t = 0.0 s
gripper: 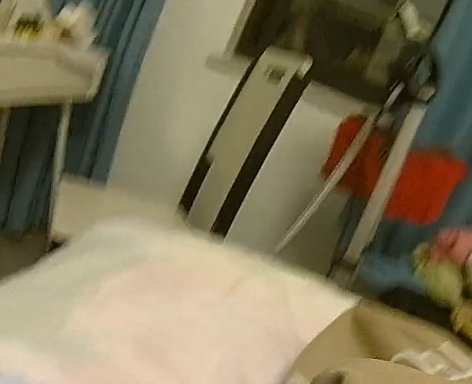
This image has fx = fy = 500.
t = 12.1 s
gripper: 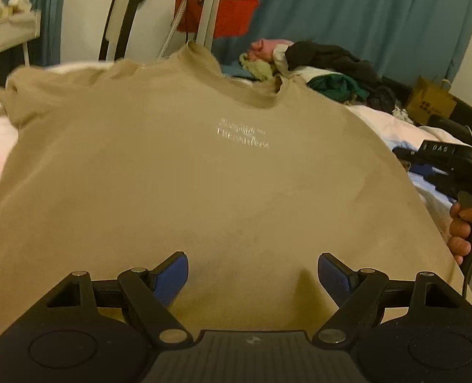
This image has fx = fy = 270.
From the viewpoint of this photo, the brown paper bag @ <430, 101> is 1.24m away.
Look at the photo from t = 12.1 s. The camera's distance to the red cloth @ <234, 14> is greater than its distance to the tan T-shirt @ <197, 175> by 0.71m.
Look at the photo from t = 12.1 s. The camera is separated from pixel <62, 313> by 0.06m.
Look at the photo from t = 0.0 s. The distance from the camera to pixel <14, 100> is 1.28m.
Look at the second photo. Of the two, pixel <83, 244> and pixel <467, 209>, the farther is pixel <467, 209>.
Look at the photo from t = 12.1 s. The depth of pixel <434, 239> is 0.22m.
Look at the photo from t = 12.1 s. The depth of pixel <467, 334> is 0.04m.
